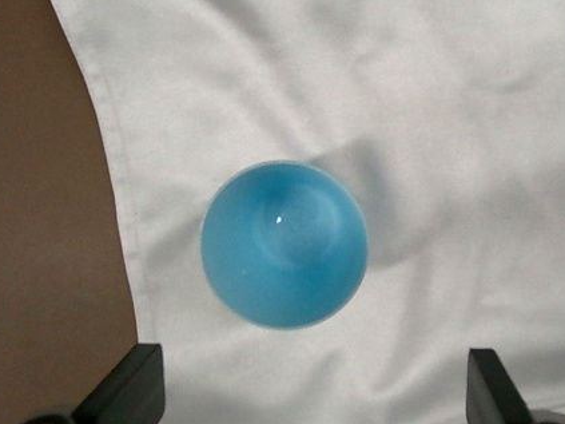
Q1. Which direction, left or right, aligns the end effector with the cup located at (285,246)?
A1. I'd say left.

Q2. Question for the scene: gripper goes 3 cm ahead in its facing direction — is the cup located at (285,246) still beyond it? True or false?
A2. True.

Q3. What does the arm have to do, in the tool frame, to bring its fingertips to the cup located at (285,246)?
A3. Go 1.8 cm left, 2.5 cm up and 6.8 cm forward.

